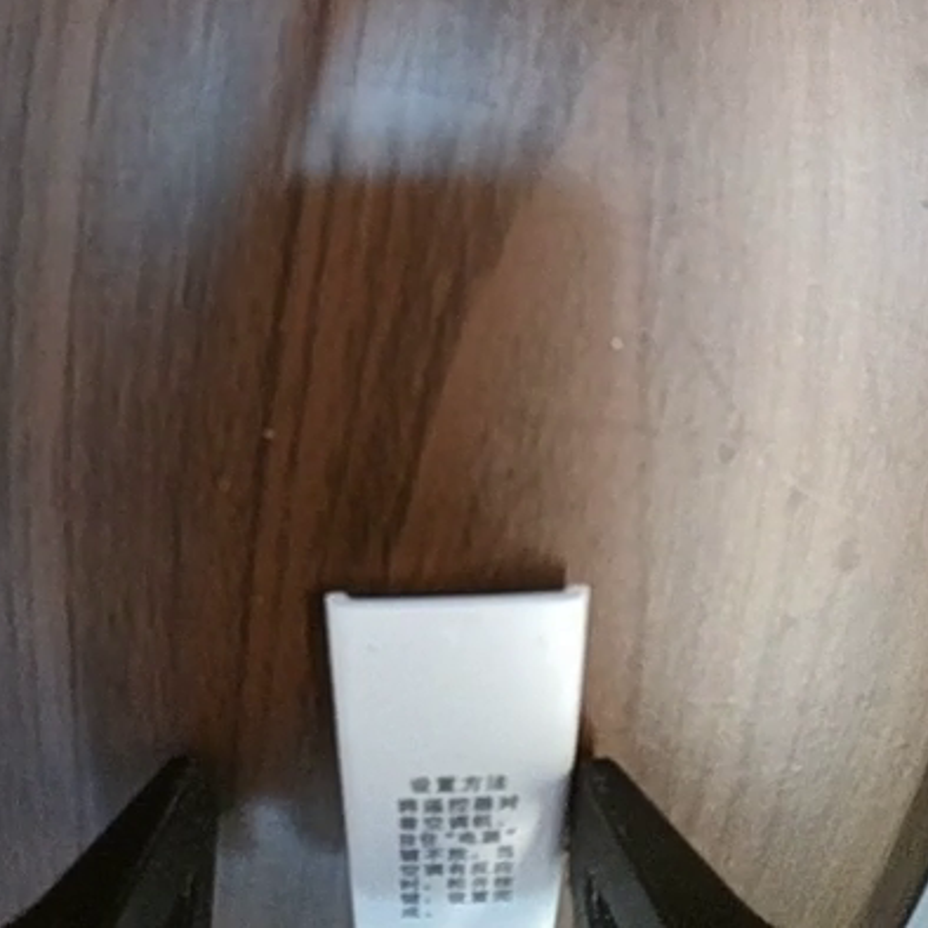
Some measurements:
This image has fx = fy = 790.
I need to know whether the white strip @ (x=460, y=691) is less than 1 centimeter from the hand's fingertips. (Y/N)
N

